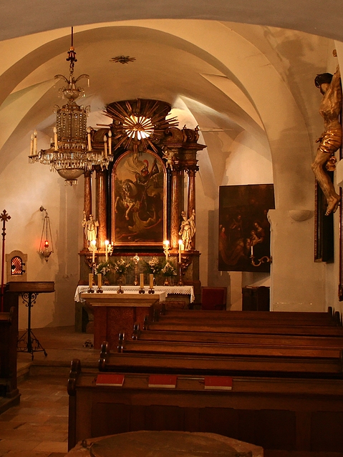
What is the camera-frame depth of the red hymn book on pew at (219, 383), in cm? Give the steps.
Edges: (204, 382), (232, 383)
Real span across the line of sight: about 16.6 cm
Span in the image = sqrt((232 - 204)^2 + (383 - 382)^2) = 28 px
Focal length: about 650 px
Depth = focal length * real span / span in the image = 650 * 16.6 / 28 = 385.4 cm
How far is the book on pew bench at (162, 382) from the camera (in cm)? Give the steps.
Edges: (148, 380), (176, 381)
Real span across the line of sight: about 16.7 cm
Span in the image = sqrt((176 - 148)^2 + (381 - 380)^2) = 28 px
Depth = focal length * real span / span in the image = 650 * 16.7 / 28 = 387.7 cm
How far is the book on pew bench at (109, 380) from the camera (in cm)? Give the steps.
Edges: (96, 379), (124, 380)
Real span across the line of sight: about 16.8 cm
Span in the image = sqrt((124 - 96)^2 + (380 - 379)^2) = 28 px
Depth = focal length * real span / span in the image = 650 * 16.8 / 28 = 390.0 cm
